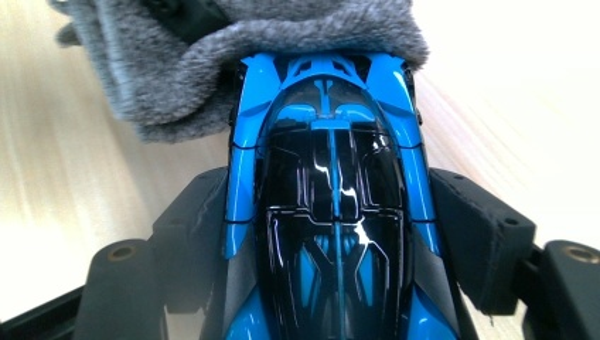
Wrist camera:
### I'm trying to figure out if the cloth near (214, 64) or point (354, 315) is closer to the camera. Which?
Point (354, 315).

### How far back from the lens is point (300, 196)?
Approximately 0.072 m.

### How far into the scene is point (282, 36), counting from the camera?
Approximately 0.100 m.

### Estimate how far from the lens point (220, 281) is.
Approximately 0.071 m.

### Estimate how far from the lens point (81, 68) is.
Approximately 0.224 m.

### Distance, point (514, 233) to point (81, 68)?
Approximately 0.274 m.

